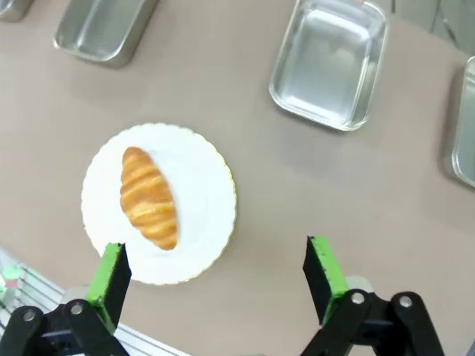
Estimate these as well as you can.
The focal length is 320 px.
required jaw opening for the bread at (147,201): 0.07 m
